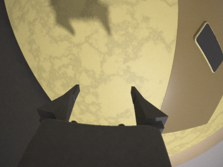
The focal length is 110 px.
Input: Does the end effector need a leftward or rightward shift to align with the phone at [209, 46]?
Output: right
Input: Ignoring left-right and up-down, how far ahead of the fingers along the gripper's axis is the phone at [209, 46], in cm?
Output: approximately 9.2 cm
